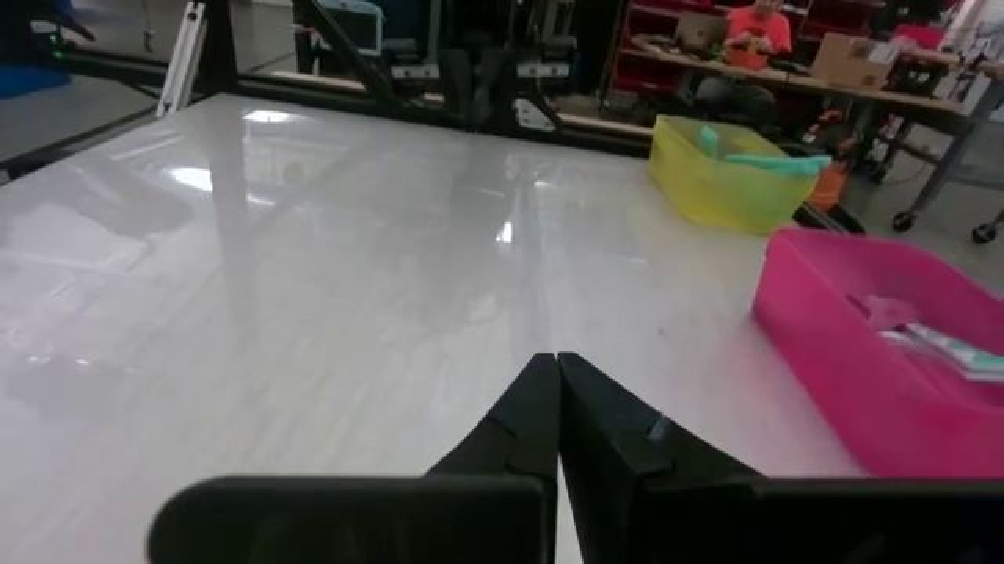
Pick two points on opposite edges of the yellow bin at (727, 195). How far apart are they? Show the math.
Physical span ≈ 18.4 cm
Edge pixels: (649, 163), (812, 190)
Span in the image = √((812 − 649)² + (190 − 163)²) = 165 px
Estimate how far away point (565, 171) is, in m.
0.613
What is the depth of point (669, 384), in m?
0.311
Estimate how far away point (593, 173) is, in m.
0.624
